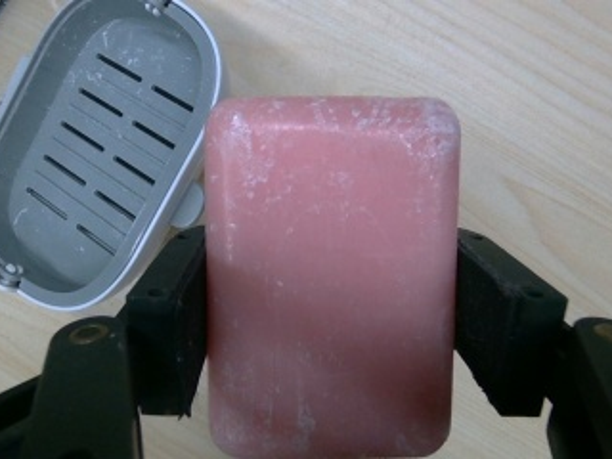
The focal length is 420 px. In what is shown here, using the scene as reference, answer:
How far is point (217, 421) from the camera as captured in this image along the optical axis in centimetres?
8.6

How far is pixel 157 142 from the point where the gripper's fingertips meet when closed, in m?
0.091

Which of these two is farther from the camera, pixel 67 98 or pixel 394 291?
pixel 67 98

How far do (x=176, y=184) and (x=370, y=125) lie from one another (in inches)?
3.57

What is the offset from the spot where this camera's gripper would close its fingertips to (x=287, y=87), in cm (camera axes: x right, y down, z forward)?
(-1.3, -7.5, 8.7)

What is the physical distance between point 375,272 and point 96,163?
13.8cm

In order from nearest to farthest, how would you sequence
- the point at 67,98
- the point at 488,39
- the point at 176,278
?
1. the point at 176,278
2. the point at 67,98
3. the point at 488,39

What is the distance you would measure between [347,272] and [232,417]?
38 millimetres

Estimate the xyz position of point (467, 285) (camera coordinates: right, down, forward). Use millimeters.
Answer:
(33, 11, 86)

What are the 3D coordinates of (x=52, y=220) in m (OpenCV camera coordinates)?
(-0.107, -0.004, 0.171)

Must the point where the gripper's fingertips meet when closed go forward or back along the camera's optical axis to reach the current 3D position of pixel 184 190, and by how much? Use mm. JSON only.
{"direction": "forward", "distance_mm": 41}

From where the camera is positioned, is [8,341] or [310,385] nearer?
[310,385]

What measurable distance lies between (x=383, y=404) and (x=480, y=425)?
0.168m

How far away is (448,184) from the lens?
81 millimetres

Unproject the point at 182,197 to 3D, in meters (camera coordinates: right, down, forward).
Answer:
(-0.047, -0.012, 0.158)

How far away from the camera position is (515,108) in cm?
20.3

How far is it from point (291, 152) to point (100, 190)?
4.76 inches

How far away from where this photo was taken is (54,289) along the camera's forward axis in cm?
15.8

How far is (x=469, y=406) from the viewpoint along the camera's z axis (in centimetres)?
21.6

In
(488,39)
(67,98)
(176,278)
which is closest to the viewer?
(176,278)

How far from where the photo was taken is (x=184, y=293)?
0.073 m

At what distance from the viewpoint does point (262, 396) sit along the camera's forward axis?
3.28 inches

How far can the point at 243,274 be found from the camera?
82mm

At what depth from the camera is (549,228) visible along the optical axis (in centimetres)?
20.9

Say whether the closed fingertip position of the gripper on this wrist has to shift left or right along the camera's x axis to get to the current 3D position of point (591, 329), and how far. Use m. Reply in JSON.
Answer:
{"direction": "right", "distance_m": 0.042}

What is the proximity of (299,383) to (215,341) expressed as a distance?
19 millimetres

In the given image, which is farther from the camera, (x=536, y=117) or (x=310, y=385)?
(x=536, y=117)
